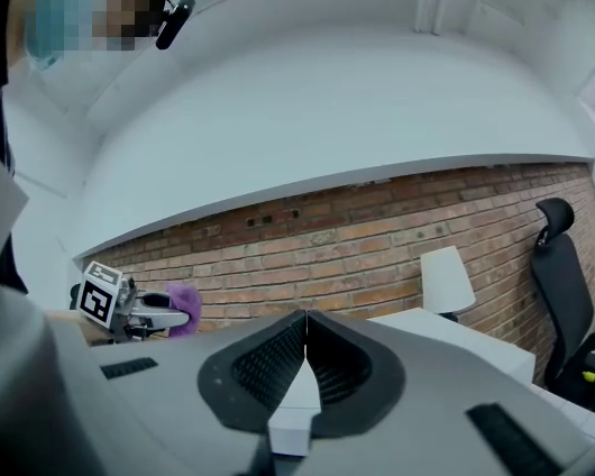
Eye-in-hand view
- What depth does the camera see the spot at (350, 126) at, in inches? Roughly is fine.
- 21 in.
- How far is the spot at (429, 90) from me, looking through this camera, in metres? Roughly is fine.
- 0.50 m.
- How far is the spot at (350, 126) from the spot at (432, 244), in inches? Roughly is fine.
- 21 in.
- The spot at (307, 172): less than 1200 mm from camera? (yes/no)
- Yes.
